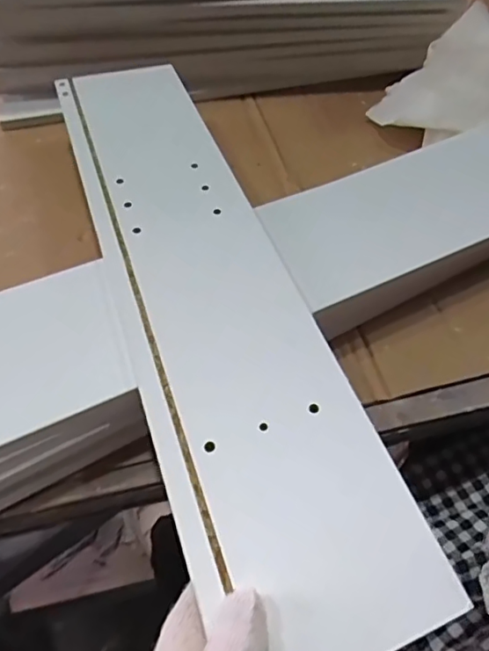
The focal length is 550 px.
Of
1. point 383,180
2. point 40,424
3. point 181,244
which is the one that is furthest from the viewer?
point 383,180

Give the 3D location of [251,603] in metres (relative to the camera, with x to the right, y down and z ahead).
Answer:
(0.004, 0.123, 0.252)

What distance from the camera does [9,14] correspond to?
1.930 ft

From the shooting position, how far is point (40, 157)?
23.53 inches

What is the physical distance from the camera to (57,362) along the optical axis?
1.226ft

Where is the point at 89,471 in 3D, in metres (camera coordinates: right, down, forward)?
(-0.102, 0.097, 0.387)

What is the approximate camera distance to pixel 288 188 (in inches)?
22.35

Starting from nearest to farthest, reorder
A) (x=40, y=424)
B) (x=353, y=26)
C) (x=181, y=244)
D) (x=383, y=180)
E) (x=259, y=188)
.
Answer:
(x=40, y=424) < (x=181, y=244) < (x=383, y=180) < (x=259, y=188) < (x=353, y=26)

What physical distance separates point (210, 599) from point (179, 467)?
0.068 meters

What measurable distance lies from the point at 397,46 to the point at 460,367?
46.4 cm

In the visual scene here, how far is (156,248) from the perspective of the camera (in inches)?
16.15

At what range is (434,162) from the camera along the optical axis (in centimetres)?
49.1

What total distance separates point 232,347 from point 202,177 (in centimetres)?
18.3

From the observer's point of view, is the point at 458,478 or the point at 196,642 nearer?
the point at 196,642

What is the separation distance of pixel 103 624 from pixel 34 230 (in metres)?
0.847

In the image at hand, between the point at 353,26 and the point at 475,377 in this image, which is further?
the point at 353,26

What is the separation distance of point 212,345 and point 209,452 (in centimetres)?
7.1

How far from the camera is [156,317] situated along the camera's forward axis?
0.370m

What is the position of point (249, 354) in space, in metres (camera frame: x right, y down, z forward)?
(0.004, 0.018, 0.349)

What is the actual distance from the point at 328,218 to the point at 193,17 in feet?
1.105

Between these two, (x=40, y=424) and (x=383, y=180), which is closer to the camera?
(x=40, y=424)

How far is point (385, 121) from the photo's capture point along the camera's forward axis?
0.609 meters

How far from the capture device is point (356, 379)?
1.393 feet
